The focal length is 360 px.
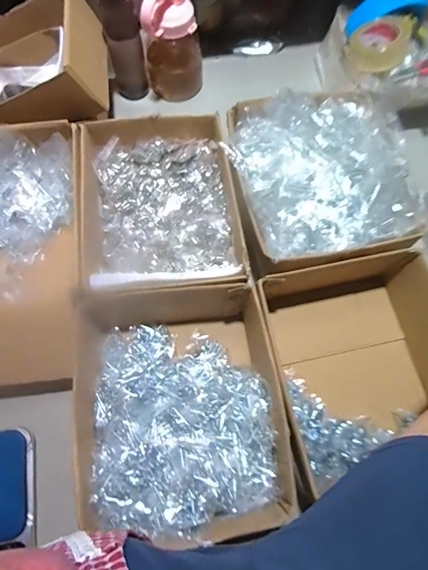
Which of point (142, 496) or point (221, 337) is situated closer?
point (142, 496)

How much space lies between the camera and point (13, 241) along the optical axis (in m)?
0.66

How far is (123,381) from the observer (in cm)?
53.5

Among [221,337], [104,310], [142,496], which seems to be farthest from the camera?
[221,337]

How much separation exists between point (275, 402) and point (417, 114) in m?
0.76

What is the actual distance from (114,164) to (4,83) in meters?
0.32

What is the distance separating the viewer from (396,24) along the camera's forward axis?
2.341 ft

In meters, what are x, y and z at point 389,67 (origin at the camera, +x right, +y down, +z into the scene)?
(0.352, -0.437, 0.720)

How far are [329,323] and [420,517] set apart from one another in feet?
1.34

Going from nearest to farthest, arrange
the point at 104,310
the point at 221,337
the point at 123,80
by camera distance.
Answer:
the point at 104,310 → the point at 221,337 → the point at 123,80

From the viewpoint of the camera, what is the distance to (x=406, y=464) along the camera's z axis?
0.27 m

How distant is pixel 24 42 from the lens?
0.68m

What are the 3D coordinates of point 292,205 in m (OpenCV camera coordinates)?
(0.129, -0.131, 0.593)

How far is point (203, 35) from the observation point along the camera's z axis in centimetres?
86.6

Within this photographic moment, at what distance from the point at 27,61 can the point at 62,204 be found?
0.31 m

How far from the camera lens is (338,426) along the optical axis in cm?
51.3

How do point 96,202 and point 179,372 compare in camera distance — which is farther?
point 96,202

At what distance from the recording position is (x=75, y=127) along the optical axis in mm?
605

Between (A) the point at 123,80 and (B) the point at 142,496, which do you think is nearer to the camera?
(B) the point at 142,496

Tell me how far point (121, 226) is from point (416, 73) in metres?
0.67

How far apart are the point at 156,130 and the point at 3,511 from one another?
637 millimetres

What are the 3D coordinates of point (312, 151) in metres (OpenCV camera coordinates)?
(0.160, -0.215, 0.581)

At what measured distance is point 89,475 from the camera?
46.6 cm
